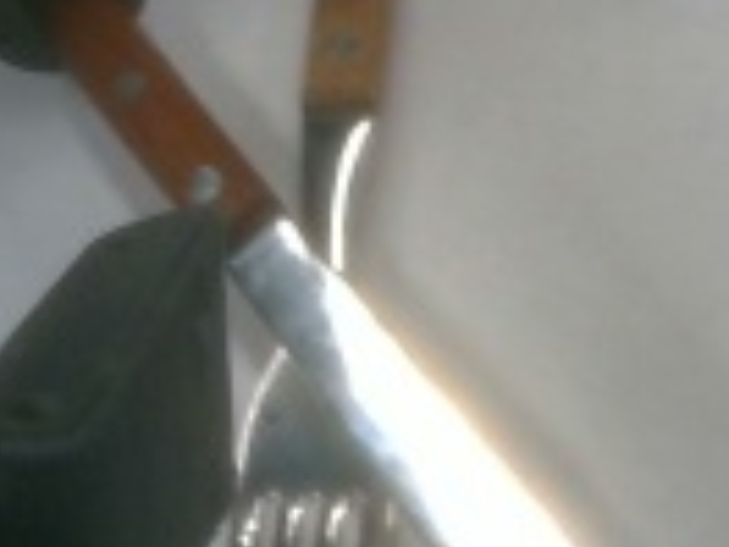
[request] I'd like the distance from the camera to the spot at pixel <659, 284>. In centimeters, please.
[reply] About 18.6 centimeters.
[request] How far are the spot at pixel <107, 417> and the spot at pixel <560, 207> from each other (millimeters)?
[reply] About 134 millimeters.
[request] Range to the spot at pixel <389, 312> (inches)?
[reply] About 7.6 inches.
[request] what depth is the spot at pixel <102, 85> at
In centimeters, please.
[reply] About 21.5 centimeters.
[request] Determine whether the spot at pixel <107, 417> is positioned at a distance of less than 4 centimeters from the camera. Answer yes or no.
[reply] No.
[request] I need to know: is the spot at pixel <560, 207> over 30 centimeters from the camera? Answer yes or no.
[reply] No.
